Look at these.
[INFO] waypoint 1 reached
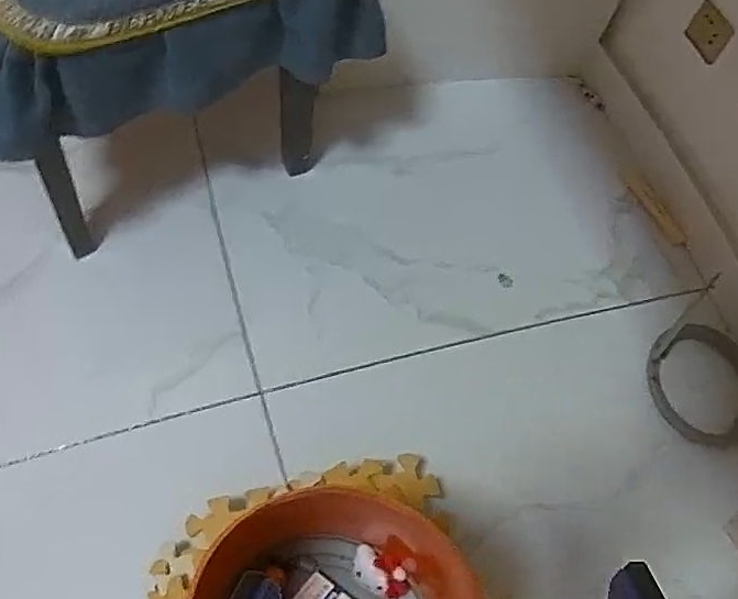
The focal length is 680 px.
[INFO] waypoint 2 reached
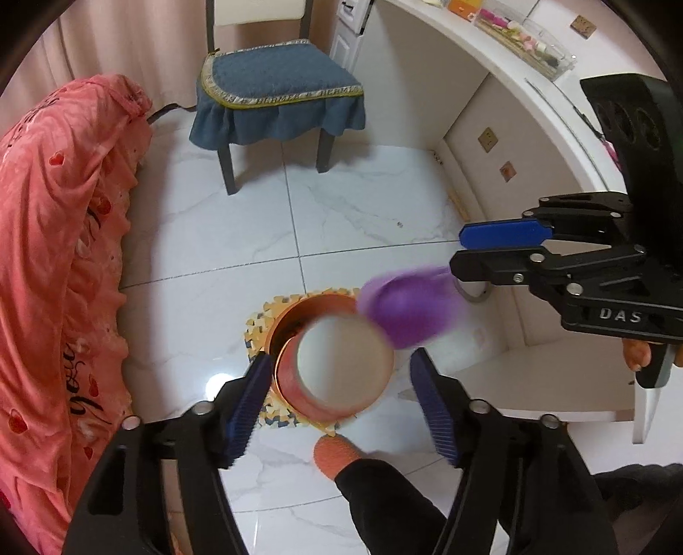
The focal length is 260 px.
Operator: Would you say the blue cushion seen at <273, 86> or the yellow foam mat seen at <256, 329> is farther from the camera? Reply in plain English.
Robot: The farther one is the yellow foam mat.
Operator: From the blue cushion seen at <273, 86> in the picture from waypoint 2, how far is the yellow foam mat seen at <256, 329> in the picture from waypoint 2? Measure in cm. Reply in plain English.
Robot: Roughly 67.3 cm.
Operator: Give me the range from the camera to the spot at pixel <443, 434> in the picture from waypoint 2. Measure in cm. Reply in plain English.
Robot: I'd estimate 7.3 cm.
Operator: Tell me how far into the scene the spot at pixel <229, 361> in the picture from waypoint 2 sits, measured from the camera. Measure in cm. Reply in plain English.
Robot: That's 69.7 cm.
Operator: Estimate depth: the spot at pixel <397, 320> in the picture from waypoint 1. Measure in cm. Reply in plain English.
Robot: Roughly 94.7 cm.
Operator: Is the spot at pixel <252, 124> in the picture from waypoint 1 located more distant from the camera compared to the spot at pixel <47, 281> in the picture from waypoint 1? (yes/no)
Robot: yes
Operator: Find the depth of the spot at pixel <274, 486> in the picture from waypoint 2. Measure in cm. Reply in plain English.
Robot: It's roughly 61.3 cm from the lens.
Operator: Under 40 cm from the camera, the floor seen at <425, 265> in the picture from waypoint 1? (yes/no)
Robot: no
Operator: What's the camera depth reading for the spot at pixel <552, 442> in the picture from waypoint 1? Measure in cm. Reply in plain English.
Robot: 87.4 cm or so.
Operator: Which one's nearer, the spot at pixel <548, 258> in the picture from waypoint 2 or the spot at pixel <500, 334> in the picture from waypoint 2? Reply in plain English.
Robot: The spot at pixel <548, 258> in the picture from waypoint 2 is nearer the lens.
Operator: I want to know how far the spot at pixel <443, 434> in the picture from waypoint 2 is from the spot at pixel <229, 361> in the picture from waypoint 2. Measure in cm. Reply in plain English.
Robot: Estimated: 73.2 cm.
